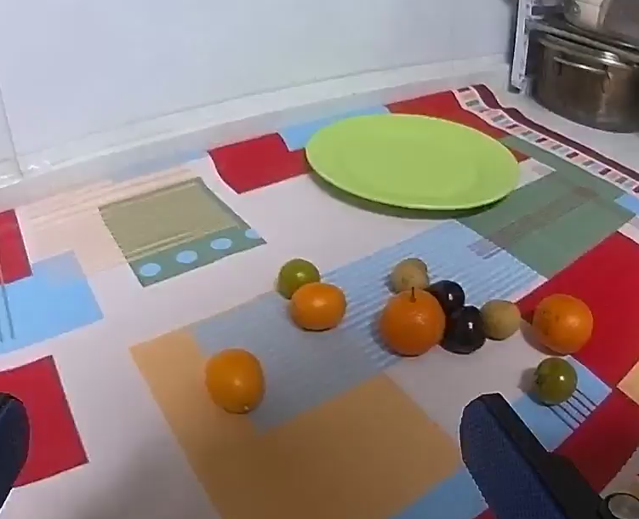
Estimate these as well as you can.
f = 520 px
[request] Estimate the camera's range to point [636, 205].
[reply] 0.477 meters.
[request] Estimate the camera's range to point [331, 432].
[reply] 0.268 meters.
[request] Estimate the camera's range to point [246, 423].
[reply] 0.271 meters.
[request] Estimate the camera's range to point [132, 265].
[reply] 0.382 meters.
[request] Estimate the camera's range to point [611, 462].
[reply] 0.244 meters.
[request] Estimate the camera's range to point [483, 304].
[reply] 0.355 meters.
